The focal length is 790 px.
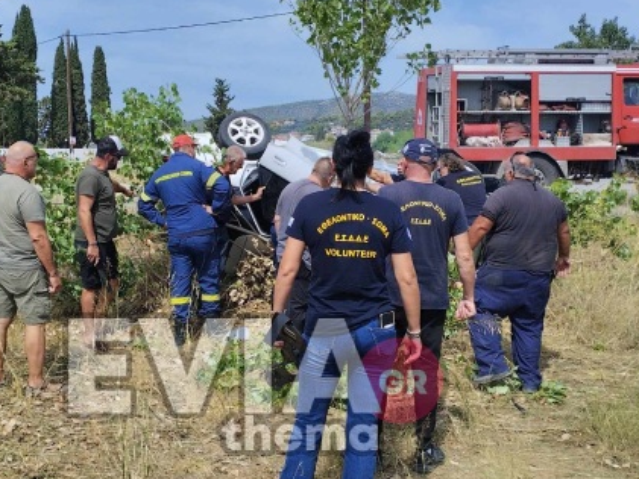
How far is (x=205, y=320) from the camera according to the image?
21.3 feet

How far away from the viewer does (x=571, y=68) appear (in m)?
16.7

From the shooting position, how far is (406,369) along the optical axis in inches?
168

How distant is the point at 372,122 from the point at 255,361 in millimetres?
3865

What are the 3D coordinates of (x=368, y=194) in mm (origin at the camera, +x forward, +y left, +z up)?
(3485, -209, 195)

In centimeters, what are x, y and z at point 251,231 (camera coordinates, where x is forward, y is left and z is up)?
(742, 64, 8)

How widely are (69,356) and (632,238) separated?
6.67 meters

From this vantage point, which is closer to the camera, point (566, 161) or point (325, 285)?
point (325, 285)

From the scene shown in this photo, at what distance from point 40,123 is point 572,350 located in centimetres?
4541

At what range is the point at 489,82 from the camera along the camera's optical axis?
1651 cm

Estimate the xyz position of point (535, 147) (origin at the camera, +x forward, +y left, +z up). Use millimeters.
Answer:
(16420, -4338, 1861)

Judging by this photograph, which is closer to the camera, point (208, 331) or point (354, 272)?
point (354, 272)

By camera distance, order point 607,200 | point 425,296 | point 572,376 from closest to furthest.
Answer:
point 425,296 < point 572,376 < point 607,200

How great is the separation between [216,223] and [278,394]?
172 cm

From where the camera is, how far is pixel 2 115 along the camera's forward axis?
96.1 ft

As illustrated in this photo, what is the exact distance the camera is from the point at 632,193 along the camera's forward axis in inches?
610

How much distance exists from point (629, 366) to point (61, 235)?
15.5 ft

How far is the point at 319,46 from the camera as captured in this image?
7.65m

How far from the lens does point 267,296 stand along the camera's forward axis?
720 cm

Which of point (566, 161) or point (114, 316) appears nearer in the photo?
point (114, 316)

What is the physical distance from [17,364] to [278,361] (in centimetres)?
194

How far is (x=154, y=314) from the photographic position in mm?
7080

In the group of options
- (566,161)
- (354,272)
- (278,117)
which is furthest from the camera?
(566,161)
